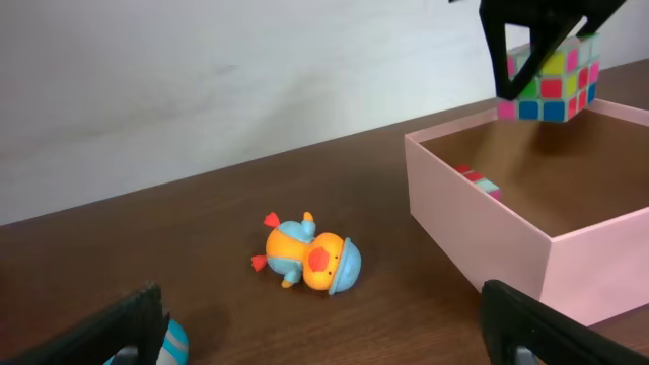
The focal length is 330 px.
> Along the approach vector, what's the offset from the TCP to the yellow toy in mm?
approximately 161 mm
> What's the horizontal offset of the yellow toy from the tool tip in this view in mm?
left by 4 mm
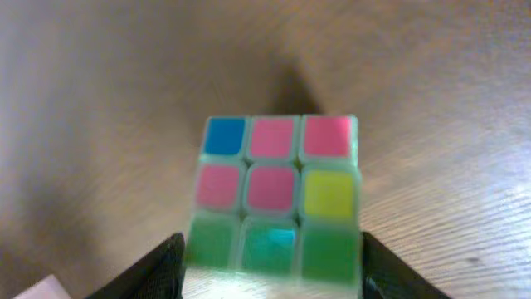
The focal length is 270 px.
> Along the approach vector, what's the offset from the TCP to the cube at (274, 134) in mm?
approximately 13 mm
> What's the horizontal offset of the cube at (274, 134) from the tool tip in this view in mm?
right by 4 mm
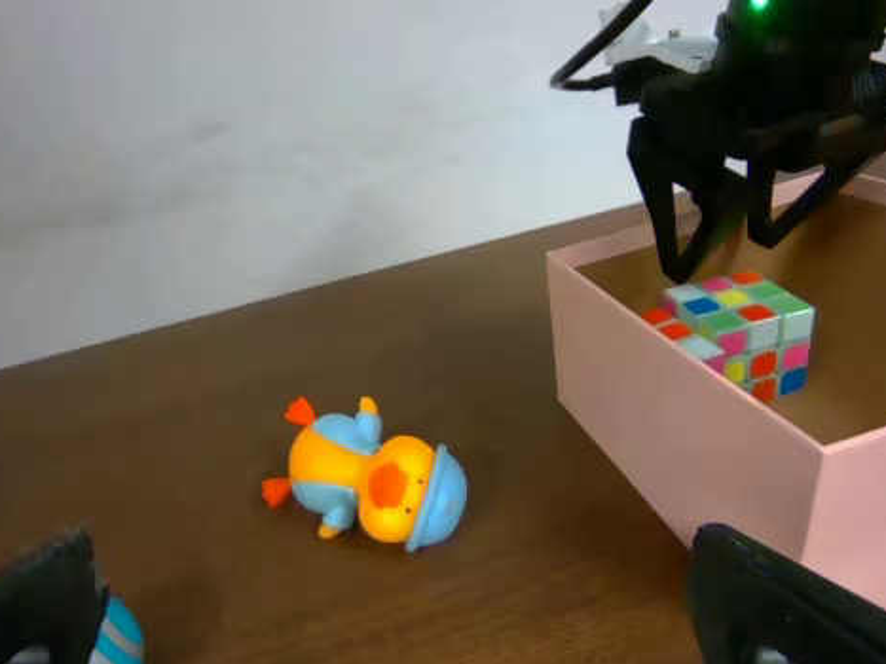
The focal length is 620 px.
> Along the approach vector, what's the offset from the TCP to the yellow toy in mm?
approximately 162 mm
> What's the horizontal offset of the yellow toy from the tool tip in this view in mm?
left by 4 mm
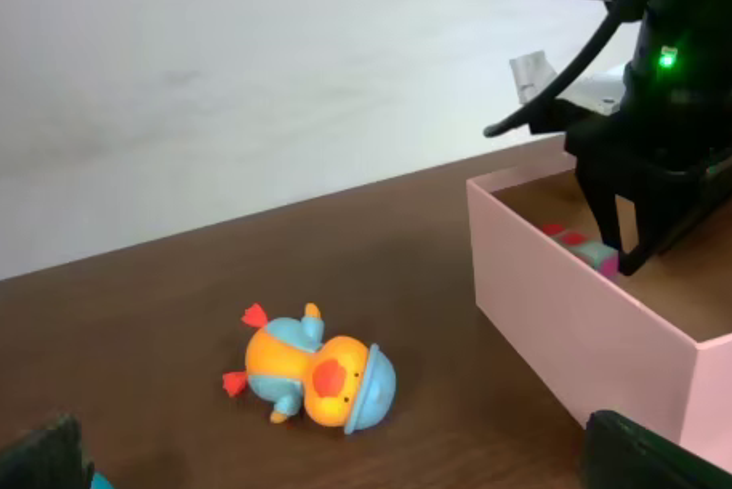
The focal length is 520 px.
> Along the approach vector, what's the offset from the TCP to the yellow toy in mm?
approximately 161 mm
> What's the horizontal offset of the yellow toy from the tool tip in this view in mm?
left by 4 mm
